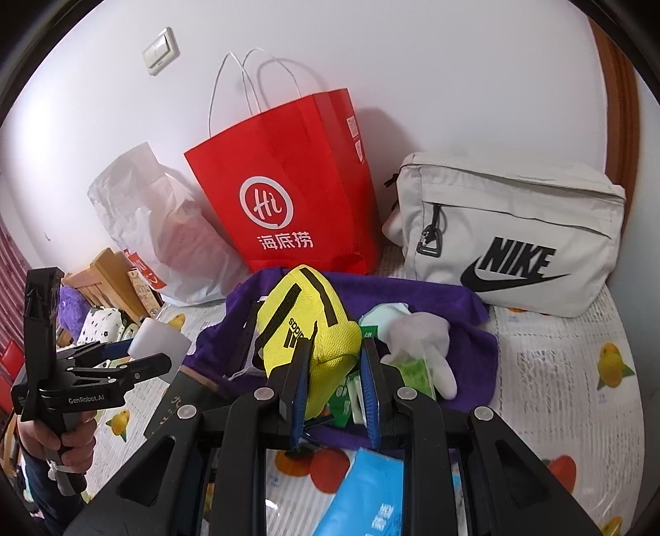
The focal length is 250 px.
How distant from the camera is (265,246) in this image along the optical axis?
1.264ft

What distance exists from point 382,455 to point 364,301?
21.5 cm

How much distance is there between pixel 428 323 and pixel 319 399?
0.163 m

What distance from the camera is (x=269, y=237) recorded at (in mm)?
367

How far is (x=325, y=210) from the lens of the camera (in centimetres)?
30.4

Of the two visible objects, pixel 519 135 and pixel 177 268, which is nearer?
pixel 519 135

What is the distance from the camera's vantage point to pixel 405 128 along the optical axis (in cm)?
32.0

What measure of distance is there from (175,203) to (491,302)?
1.644ft

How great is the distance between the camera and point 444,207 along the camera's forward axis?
267 millimetres

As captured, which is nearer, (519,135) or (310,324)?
(310,324)

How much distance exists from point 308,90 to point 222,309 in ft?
1.326

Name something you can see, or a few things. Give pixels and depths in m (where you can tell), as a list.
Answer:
- clear glove (421, 334)
- wall switch (161, 52)
- blue pack (363, 491): 0.140 m
- grey Nike bag (507, 235): 0.227 m
- yellow pouch (307, 330): 0.147 m

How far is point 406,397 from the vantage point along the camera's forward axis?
72 millimetres

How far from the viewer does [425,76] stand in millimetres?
255

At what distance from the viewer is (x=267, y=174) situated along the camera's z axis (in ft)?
0.941

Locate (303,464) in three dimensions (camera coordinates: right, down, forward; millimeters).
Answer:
(-33, 193, 213)

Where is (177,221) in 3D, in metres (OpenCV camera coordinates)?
(-0.267, -0.101, 0.363)
